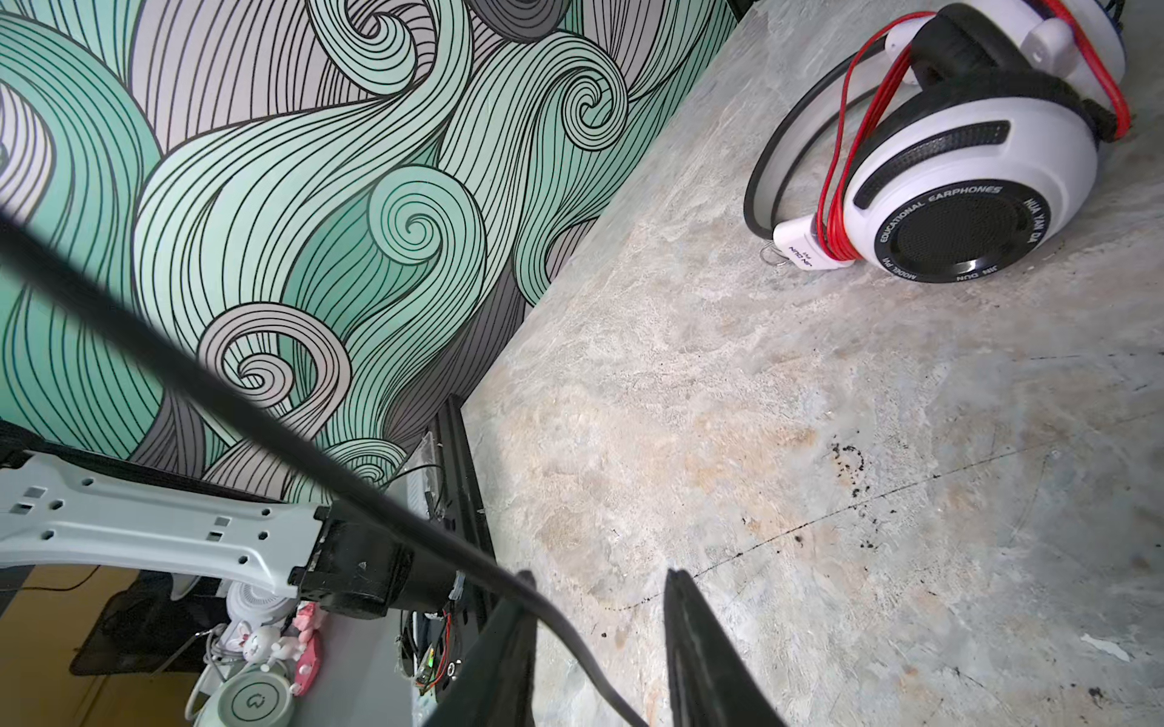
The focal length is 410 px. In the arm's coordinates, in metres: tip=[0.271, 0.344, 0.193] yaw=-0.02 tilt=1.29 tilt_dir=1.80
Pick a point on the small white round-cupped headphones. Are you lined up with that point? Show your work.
Small white round-cupped headphones: at (967, 177)
Going straight down, the gripper lands at: (593, 591)
Gap right in the picture ≈ 0.140 m
Gap up in the picture ≈ 0.151 m
Picture right, in the arm's axes = (cos(yaw), sin(yaw)) = (cos(-0.02), sin(-0.02)) = (1.000, -0.020)
Picture up, in the arm's axes = (-sin(yaw), cos(yaw)) = (0.020, 1.000)
Move = gap right · picture right + gap up · picture up = 0.140 · (1.000, -0.020) + 0.151 · (0.020, 1.000) = (0.143, 0.148) m
New position = tip + move = (0.271, 0.344) + (0.143, 0.148) = (0.414, 0.492) m
Distance to move = √(0.143² + 0.148²) = 0.206 m
Lined up (within 0.02 m)? 0.206 ≥ 0.02, so no
